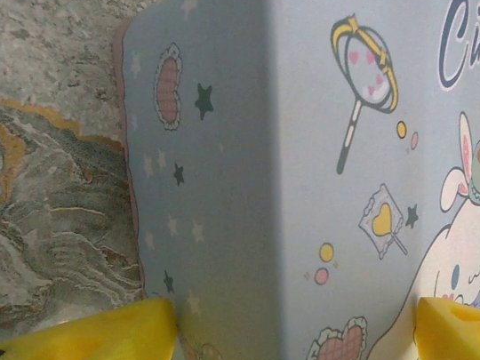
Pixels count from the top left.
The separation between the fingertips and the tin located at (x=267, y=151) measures 5.6 centimetres.
